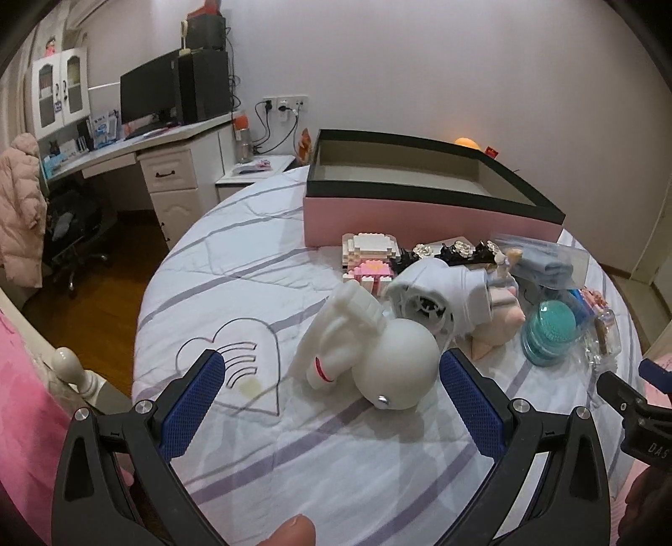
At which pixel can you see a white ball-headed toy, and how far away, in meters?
(395, 361), 0.100 meters

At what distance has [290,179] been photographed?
332 millimetres

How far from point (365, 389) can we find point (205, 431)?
0.082 metres

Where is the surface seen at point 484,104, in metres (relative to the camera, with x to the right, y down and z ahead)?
(0.814, -0.911, 0.956)

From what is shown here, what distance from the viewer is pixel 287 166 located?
3.901ft

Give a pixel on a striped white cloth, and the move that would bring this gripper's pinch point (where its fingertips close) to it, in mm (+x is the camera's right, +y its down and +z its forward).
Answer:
(260, 269), offset (-52, -40, 61)

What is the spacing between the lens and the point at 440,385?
12.5 cm

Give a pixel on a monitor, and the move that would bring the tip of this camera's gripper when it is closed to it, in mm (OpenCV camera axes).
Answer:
(147, 93), offset (-1028, -1068, 765)

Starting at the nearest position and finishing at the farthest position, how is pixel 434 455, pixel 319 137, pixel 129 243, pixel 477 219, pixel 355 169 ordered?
1. pixel 434 455
2. pixel 477 219
3. pixel 319 137
4. pixel 355 169
5. pixel 129 243

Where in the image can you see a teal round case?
[550,331]

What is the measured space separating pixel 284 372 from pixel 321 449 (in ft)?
0.150

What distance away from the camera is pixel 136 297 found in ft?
3.556

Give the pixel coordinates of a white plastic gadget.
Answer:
(437, 289)

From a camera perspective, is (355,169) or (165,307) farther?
(355,169)

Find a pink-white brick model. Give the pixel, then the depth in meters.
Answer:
(369, 256), 0.180 meters

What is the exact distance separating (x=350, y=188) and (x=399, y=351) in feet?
0.431

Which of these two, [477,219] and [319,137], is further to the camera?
[319,137]

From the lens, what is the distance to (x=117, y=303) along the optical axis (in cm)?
104.4

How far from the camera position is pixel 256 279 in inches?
7.20

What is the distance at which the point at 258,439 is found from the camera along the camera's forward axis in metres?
0.101

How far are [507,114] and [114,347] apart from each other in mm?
2301

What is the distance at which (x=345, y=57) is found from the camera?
92.6 cm

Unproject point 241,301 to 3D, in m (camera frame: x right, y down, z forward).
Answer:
(-0.059, 0.016, 0.166)
